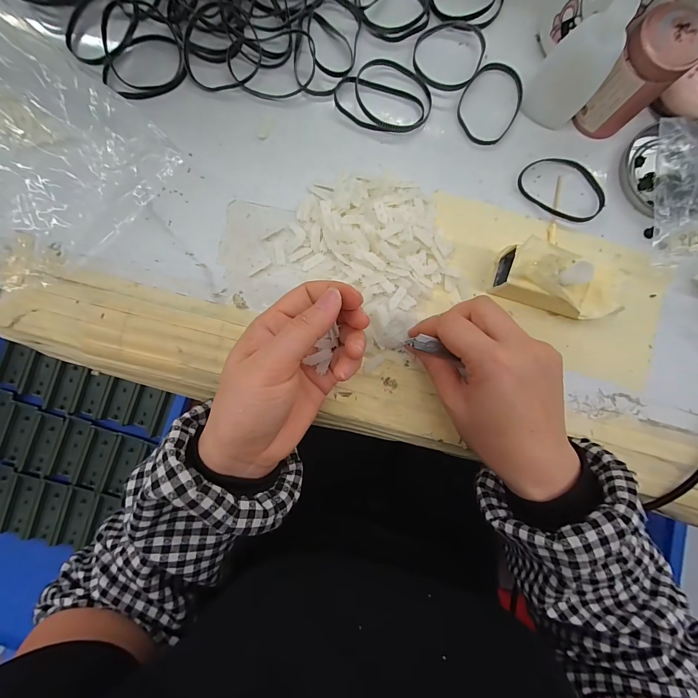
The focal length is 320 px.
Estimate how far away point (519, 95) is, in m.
0.261
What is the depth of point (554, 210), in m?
0.260
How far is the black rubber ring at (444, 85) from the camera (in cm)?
26.5
